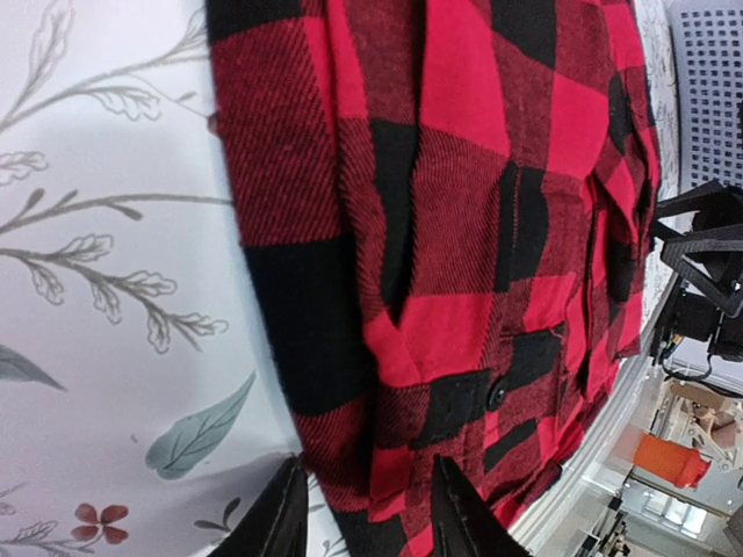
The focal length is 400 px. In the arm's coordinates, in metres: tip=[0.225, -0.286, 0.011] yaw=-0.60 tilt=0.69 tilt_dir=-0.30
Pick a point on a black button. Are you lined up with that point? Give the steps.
Black button: pixel (496, 397)
Going straight down, the gripper lands at: (369, 473)
Gap right in the picture ≈ 0.050 m
Gap up in the picture ≈ 0.004 m
Picture right, in the arm's axes = (cos(yaw), sin(yaw)) = (cos(-0.60), sin(-0.60)) = (0.825, -0.565)
Picture up, in the arm's axes = (-sin(yaw), cos(yaw)) = (0.565, 0.825)
Move = gap right * picture right + gap up * picture up = 0.050 * (0.825, -0.565) + 0.004 * (0.565, 0.825) = (0.044, -0.025) m
New position = tip + move = (0.225, -0.286) + (0.044, -0.025) = (0.269, -0.311) m
Length of the move = sqrt(0.044^2 + (-0.025)^2) = 0.051 m
Lined up (within 0.02 m)? 0.051 >= 0.02, so no
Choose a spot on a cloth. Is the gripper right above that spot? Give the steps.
Cloth: pixel (442, 161)
Going straight down, the gripper lands at: (369, 473)
Gap right in the picture ≈ 0.020 m
Gap up in the picture ≈ 0.077 m
Picture right, in the arm's axes = (cos(yaw), sin(yaw)) = (cos(-0.60), sin(-0.60)) = (0.825, -0.565)
Picture up, in the arm's axes = (-sin(yaw), cos(yaw)) = (0.565, 0.825)
Move = gap right * picture right + gap up * picture up = 0.020 * (0.825, -0.565) + 0.077 * (0.565, 0.825) = (0.060, 0.052) m
New position = tip + move = (0.225, -0.286) + (0.060, 0.052) = (0.285, -0.234) m
Length of the move = sqrt(0.060^2 + 0.052^2) = 0.079 m
Lined up (within 0.02 m)? 0.079 >= 0.02, so no
